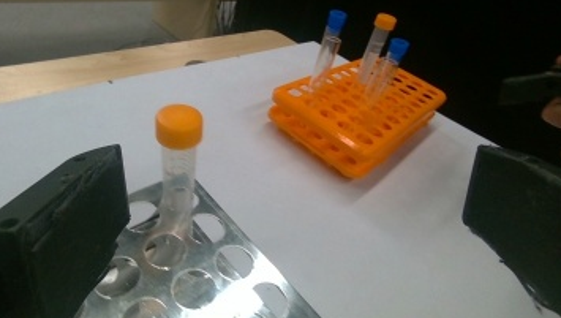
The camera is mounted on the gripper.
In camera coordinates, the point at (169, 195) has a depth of 0.170 m.
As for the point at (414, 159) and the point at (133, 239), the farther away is the point at (414, 159).
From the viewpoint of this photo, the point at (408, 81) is 0.477 m away.
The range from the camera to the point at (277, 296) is 0.158 m.
